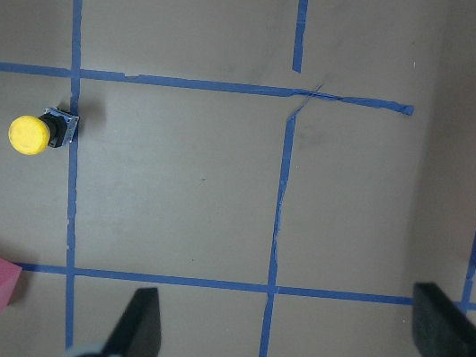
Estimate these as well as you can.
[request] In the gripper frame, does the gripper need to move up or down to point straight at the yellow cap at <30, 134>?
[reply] Up.
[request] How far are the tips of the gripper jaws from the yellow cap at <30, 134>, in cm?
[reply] Roughly 33.0 centimeters.
